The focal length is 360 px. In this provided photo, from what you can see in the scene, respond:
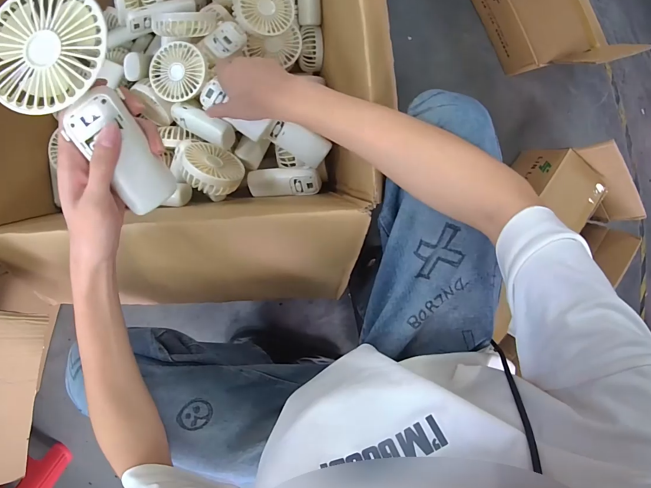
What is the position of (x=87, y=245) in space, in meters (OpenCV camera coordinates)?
(-0.174, 0.002, 0.225)

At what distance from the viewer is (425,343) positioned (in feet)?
1.247

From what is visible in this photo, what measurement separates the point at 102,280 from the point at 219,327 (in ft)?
1.505

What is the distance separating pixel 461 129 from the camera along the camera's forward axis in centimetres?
32.8

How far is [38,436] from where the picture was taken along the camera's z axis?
66.4cm

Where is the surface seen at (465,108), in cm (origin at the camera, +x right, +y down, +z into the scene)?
(14.5, -13.7, 33.3)

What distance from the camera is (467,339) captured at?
380 mm

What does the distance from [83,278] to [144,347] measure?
0.138 metres

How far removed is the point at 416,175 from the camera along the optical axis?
1.024 feet

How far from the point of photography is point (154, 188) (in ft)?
0.834

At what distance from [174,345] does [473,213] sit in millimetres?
354

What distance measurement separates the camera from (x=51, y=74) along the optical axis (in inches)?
6.28

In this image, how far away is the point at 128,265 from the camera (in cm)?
38.3

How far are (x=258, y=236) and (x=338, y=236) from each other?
0.283 feet

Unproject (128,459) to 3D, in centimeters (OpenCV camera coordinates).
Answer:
(-18.7, 21.3, 26.8)

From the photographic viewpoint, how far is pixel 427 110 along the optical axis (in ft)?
1.111
